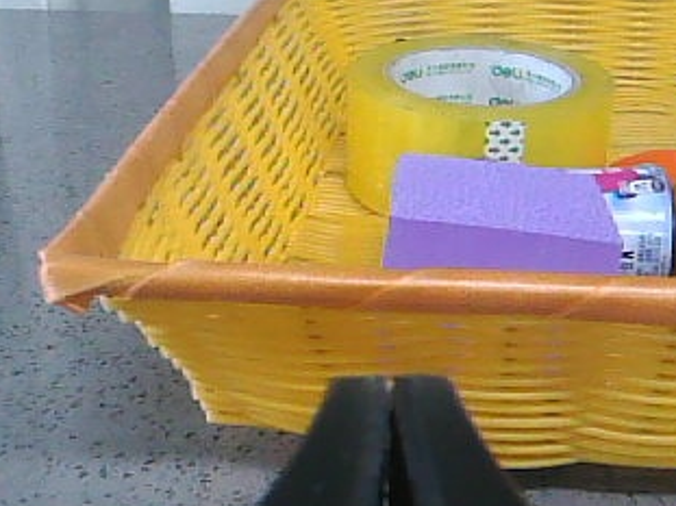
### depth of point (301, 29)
514 millimetres.

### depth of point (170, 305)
247 millimetres.

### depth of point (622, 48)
565 millimetres.

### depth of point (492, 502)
86 millimetres.

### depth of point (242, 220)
366 millimetres.

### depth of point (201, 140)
349 millimetres.

